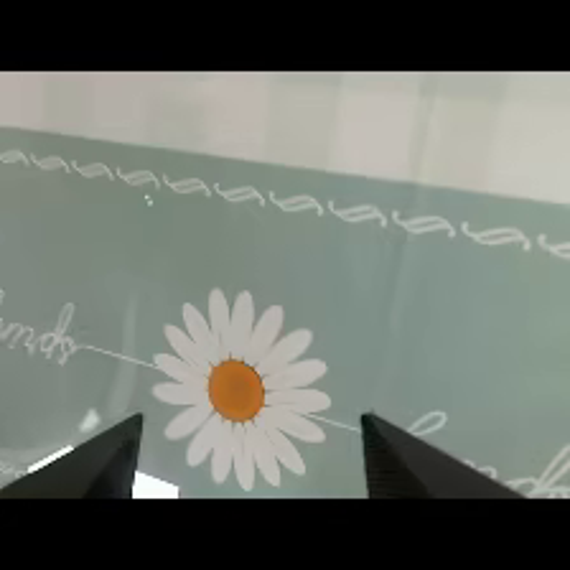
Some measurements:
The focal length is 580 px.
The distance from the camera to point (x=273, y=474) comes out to 36.0 centimeters.
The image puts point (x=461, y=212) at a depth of 29.1 centimeters.
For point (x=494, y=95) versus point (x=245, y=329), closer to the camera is point (x=494, y=95).
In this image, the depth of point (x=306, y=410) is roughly 34.4 centimeters.
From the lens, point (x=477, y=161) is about 28.4 centimeters away.
